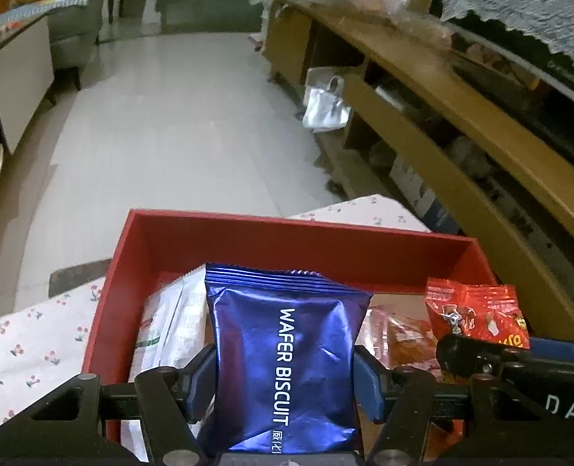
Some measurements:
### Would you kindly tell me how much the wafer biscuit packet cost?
Sorry, I can't tell its price.

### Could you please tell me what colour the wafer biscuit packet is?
The wafer biscuit packet is dark blue.

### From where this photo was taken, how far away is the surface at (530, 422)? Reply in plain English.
Depth: 5.7 cm.

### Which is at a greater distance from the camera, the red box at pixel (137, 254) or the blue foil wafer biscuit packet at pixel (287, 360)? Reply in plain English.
The red box is farther.

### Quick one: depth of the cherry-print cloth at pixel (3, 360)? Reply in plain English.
About 20.1 cm from the camera.

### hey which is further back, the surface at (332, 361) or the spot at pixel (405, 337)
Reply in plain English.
The spot at pixel (405, 337) is further away.

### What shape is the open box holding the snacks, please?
Rectangular, with straight sides.

